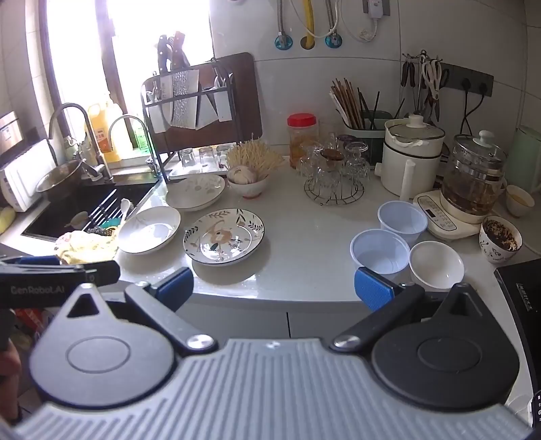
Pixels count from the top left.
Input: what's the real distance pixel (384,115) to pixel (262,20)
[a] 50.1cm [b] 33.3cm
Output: [a] 50.1cm
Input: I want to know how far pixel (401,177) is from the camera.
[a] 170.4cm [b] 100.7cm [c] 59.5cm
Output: [c] 59.5cm
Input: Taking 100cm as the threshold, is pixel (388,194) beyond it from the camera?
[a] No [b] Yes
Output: [a] No
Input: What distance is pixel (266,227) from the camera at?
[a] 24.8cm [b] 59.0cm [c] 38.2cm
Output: [b] 59.0cm
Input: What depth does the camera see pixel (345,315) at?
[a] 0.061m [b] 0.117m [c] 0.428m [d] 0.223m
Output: [c] 0.428m
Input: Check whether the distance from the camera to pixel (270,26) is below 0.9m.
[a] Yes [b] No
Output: [a] Yes
